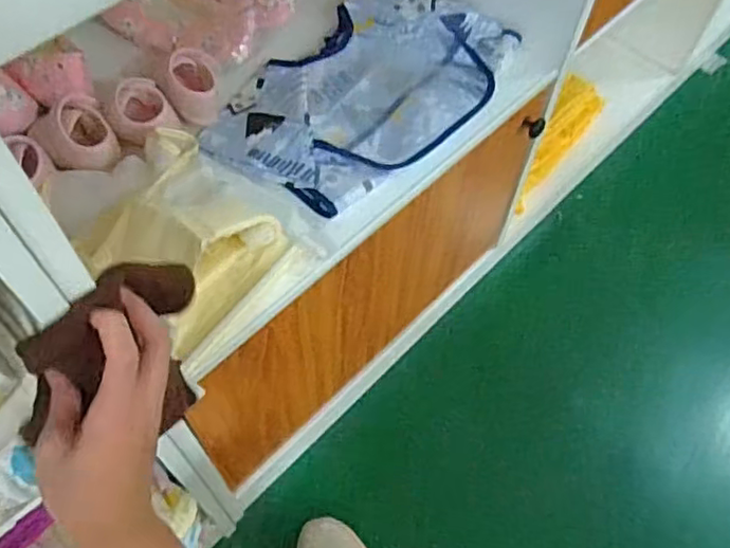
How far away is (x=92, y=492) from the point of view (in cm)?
36.8

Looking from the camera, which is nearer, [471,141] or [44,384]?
[44,384]

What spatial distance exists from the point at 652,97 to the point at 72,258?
1221 millimetres

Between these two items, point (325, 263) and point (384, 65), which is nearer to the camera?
point (325, 263)

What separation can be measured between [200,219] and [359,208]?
16.2 cm

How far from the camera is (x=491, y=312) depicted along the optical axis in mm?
1345

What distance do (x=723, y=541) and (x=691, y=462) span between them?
0.12m

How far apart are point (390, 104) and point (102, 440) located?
0.49m

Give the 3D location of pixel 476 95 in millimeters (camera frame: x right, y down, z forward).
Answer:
(122, -197, 723)

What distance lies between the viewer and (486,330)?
134.7cm

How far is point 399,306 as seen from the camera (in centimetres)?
90.3

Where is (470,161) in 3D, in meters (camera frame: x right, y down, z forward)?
(0.120, -0.130, 0.755)

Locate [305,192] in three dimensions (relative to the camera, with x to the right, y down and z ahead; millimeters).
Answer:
(-61, -83, 657)

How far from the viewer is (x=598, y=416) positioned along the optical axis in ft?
4.13

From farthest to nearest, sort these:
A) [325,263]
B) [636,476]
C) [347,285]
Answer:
1. [636,476]
2. [347,285]
3. [325,263]

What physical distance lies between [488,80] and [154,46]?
1.317 ft

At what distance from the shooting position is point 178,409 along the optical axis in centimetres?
52.5

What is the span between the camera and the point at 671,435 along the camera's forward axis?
1.18m

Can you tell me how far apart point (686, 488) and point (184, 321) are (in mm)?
978

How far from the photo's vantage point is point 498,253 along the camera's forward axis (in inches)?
43.27

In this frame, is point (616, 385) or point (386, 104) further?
point (616, 385)

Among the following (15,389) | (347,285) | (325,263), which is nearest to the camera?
(15,389)

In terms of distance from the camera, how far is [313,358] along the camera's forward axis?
0.76 metres
